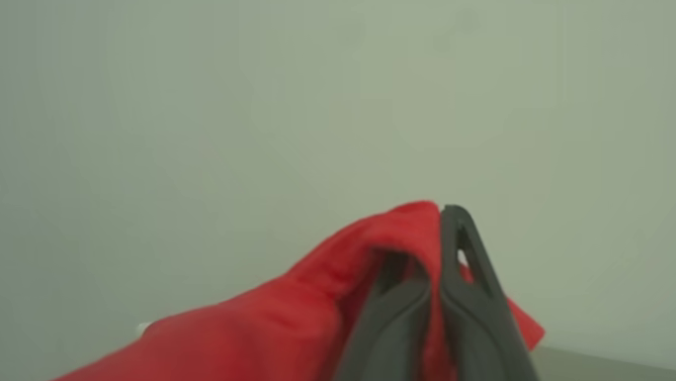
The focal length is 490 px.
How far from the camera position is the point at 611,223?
1.658 feet

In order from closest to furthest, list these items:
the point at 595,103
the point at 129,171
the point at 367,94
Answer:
the point at 595,103
the point at 367,94
the point at 129,171

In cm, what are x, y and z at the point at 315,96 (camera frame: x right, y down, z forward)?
(-2.2, -10.4, 56.0)

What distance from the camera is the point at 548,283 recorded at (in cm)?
55.0

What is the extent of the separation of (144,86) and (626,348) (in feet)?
2.168

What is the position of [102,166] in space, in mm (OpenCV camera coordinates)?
(-275, -27, 654)

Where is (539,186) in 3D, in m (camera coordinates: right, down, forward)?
(0.227, -0.006, 0.518)

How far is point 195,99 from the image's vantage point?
0.598 meters

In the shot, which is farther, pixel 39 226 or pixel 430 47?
pixel 39 226

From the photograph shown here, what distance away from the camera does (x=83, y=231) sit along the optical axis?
0.690 meters

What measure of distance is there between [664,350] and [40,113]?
81.5 cm

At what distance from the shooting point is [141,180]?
64.7cm

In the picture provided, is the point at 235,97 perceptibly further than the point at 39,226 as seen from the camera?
No

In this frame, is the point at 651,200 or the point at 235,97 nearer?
the point at 651,200

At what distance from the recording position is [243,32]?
1.836ft

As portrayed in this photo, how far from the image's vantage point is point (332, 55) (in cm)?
54.0

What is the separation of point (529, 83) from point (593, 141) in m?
0.096

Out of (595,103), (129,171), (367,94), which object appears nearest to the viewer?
(595,103)

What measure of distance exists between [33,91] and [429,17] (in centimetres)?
46.8

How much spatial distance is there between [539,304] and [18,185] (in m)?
0.663

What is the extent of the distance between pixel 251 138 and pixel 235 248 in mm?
145

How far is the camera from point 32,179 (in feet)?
2.242

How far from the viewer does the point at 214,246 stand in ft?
2.136
